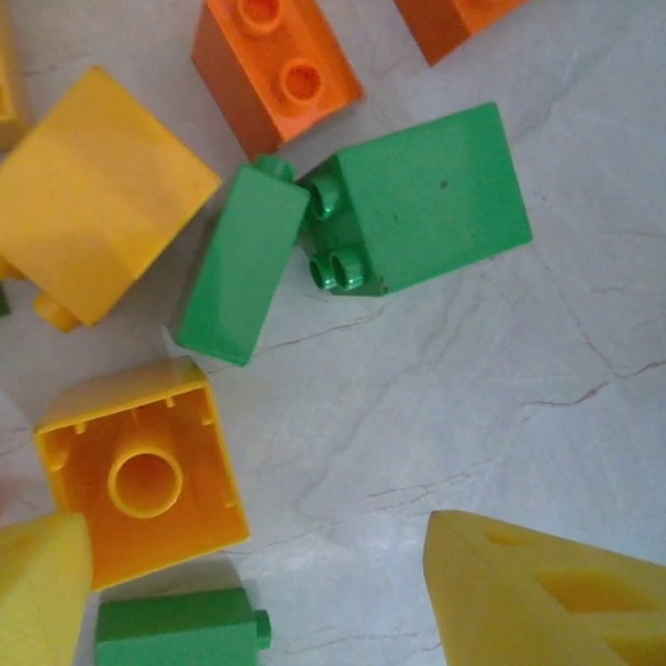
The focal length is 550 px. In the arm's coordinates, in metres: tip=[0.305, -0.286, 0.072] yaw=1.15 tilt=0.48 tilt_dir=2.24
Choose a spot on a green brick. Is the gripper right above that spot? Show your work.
Green brick: at (181, 632)
Spot straight below the gripper: (247, 524)
Offset right in the image: about -0.010 m
Offset up in the image: about -0.036 m
Image right, in the arm's axes = (cos(yaw), sin(yaw)) = (cos(1.15), sin(1.15)) = (0.408, 0.913)
Image up, in the arm's axes = (-sin(yaw), cos(yaw)) = (-0.913, 0.408)
Move = offset right * image right + offset up * image up = -0.010 * (0.408, 0.913) + (-0.036) * (-0.913, 0.408) = (0.029, -0.024) m
Target = tip + move = (0.305, -0.286) + (0.029, -0.024) = (0.334, -0.310) m
Distance to move = sqrt(0.029^2 + (-0.024)^2) = 0.038 m
Lined up (within 0.02 m)? 0.038 >= 0.02, so no
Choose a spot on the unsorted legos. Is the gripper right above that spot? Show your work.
Unsorted legos: at (96, 194)
Spot straight below the gripper: (247, 524)
Offset right in the image: about -0.027 m
Offset up in the image: about 0.060 m
Image right, in the arm's axes = (cos(yaw), sin(yaw)) = (cos(1.15), sin(1.15)) = (0.408, 0.913)
Image up, in the arm's axes = (-sin(yaw), cos(yaw)) = (-0.913, 0.408)
Move = offset right * image right + offset up * image up = -0.027 * (0.408, 0.913) + 0.060 * (-0.913, 0.408) = (-0.066, 0.000) m
Target = tip + move = (0.305, -0.286) + (-0.066, 0.000) = (0.239, -0.286) m
Distance to move = sqrt((-0.066)^2 + 0.000^2) = 0.066 m
Lined up (within 0.02 m)? 0.066 >= 0.02, so no
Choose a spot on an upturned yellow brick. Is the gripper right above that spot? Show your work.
Upturned yellow brick: at (143, 479)
Spot straight below the gripper: (247, 524)
Offset right in the image: about -0.018 m
Offset up in the image: about 0.007 m
Image right, in the arm's axes = (cos(yaw), sin(yaw)) = (cos(1.15), sin(1.15)) = (0.408, 0.913)
Image up, in the arm's axes = (-sin(yaw), cos(yaw)) = (-0.913, 0.408)
Move = offset right * image right + offset up * image up = -0.018 * (0.408, 0.913) + 0.007 * (-0.913, 0.408) = (-0.014, -0.014) m
Target = tip + move = (0.305, -0.286) + (-0.014, -0.014) = (0.291, -0.300) m
Distance to move = sqrt((-0.014)^2 + (-0.014)^2) = 0.01980 m
Lined up (within 0.02 m)? 0.01980 < 0.02, so yes
